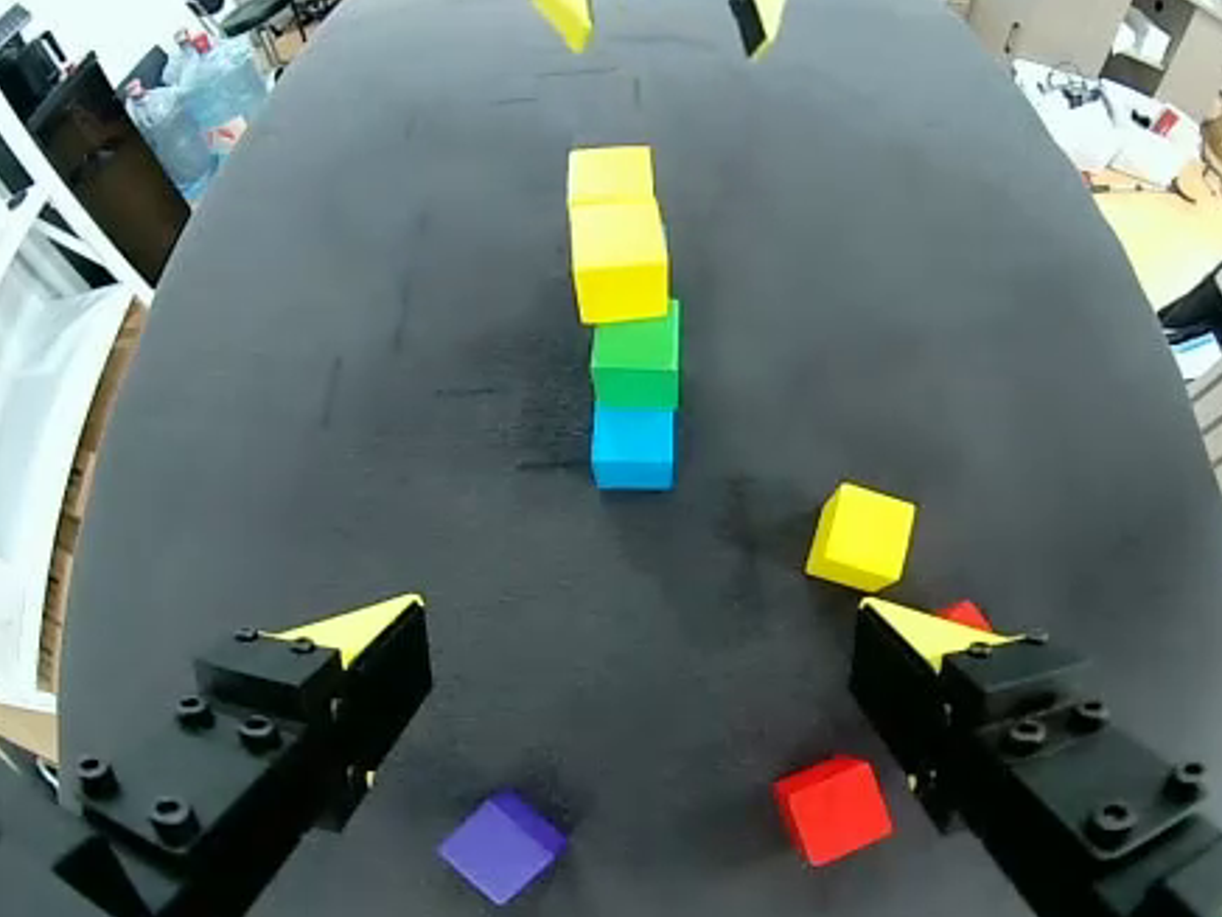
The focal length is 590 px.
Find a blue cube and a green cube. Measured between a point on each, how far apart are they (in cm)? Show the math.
Blue cube: at (632, 441), depth ≈ 21.8 cm
Green cube: at (632, 351), depth ≈ 20.3 cm
Offset across the image ≈ 3.2 cm
Depth offset = 21.8 - 20.3 = 1.5 cm
Total distance = √(offset across the image² + depth offset²) = √(3.2² + 1.5²) = 3.5 cm
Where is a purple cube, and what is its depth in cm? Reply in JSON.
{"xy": [508, 842], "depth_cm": 15.0}
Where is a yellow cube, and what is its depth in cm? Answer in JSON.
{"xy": [864, 525], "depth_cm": 20.1}
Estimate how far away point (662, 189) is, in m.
0.326
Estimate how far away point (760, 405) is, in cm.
25.9
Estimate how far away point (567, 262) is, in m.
0.302
